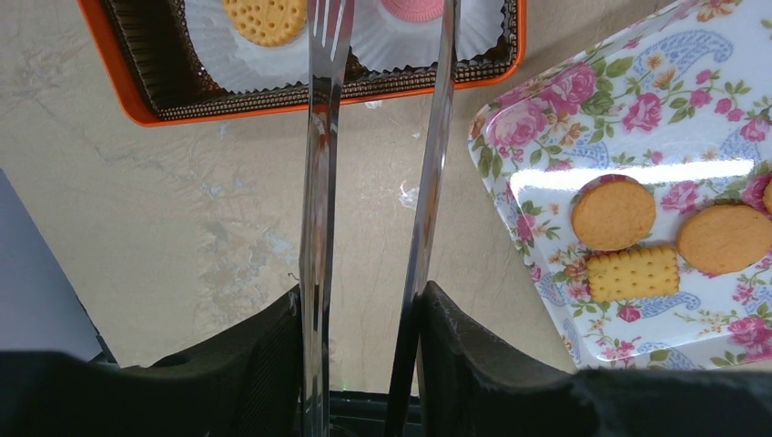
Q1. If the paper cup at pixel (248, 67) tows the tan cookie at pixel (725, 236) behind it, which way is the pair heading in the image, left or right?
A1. left

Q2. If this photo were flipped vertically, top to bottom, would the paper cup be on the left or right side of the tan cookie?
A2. left

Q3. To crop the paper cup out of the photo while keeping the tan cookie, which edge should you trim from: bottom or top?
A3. top

